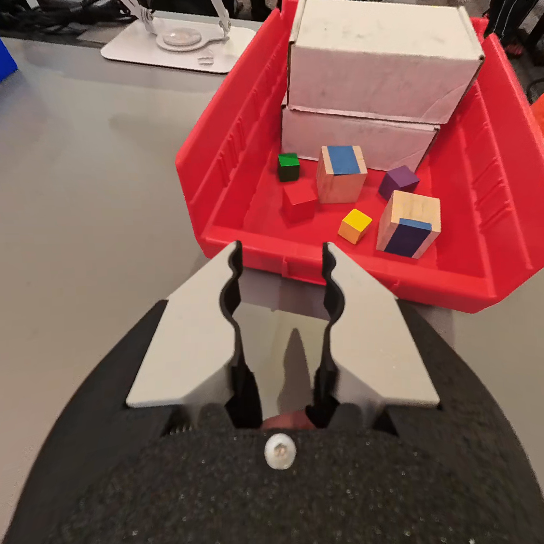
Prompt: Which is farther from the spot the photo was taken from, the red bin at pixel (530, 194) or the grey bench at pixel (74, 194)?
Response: grey bench

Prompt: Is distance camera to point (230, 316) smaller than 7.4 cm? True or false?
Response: False.

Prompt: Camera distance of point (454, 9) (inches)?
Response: 9.5

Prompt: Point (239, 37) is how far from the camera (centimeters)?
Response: 45.8

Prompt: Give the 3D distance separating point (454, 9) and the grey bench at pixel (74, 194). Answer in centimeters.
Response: 41.6

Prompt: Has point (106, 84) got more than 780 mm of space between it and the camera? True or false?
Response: False.

